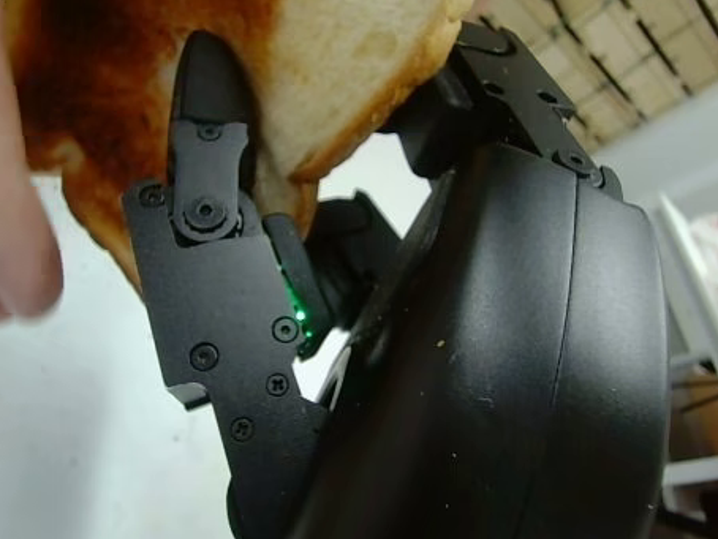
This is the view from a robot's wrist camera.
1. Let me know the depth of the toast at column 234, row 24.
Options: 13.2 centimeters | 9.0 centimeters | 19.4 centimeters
9.0 centimeters
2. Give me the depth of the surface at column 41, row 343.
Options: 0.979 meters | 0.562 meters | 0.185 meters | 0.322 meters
0.185 meters
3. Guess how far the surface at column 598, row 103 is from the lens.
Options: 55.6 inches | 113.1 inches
113.1 inches
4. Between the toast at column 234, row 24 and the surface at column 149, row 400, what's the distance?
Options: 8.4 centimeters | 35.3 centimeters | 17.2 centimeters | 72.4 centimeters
17.2 centimeters
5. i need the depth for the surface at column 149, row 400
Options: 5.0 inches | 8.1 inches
8.1 inches
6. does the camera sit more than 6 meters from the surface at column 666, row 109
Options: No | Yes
No
